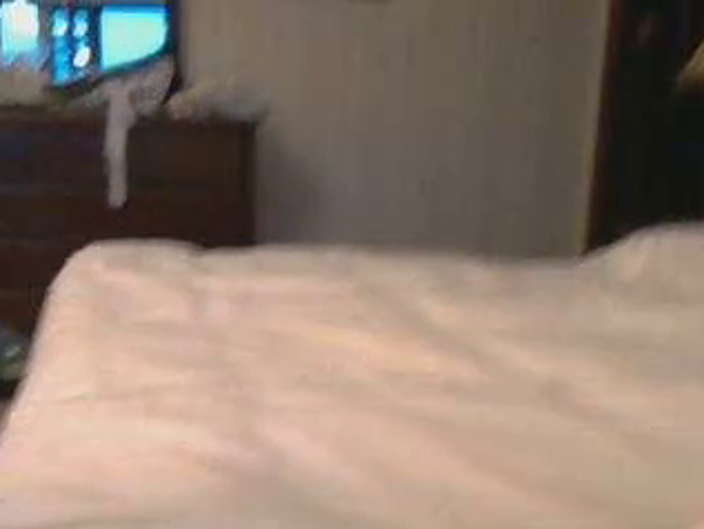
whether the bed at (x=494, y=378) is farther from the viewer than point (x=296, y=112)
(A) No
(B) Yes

A

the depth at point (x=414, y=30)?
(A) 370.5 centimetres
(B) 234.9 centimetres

A

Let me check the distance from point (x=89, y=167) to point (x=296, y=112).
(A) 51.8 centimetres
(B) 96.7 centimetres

B

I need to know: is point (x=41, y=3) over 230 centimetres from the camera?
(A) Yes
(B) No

A

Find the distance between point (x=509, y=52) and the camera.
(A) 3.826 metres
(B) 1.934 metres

A

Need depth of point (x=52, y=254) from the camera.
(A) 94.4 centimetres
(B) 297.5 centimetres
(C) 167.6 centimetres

B

